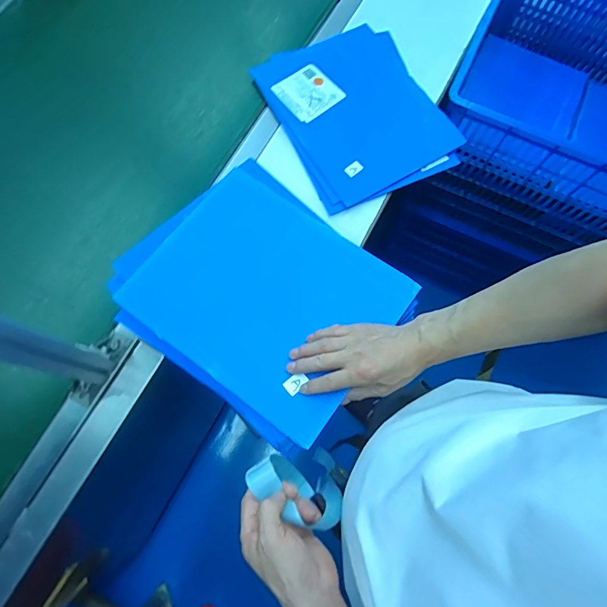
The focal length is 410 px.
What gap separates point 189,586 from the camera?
128.6cm

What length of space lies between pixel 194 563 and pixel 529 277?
136.7 cm

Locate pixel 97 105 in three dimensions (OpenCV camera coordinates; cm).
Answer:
(-53.0, -51.0, 106.5)

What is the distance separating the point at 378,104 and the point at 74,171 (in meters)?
0.795

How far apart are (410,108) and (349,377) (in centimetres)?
56.9

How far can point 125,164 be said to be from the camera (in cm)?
113.2

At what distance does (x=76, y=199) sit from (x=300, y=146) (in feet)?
2.196

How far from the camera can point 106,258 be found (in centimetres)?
72.3

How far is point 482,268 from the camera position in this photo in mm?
1314

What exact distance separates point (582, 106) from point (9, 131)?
4.512ft

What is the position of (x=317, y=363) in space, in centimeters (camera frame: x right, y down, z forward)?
(1.8, 7.4, 51.1)

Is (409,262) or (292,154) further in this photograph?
(409,262)

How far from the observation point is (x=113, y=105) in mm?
1079

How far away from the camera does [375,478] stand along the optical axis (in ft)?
1.303

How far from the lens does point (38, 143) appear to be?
102.3 centimetres

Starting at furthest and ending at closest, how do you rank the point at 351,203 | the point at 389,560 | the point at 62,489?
the point at 351,203 → the point at 62,489 → the point at 389,560

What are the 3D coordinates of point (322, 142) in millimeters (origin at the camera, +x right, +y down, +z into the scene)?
(35, -301, 774)

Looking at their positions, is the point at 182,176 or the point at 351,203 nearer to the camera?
the point at 351,203

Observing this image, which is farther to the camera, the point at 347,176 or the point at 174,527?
the point at 174,527

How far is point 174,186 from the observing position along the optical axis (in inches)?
46.91

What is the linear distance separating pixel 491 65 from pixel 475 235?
1.390 feet

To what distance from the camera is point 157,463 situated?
1.346 meters

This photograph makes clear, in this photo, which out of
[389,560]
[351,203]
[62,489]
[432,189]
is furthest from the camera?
[432,189]
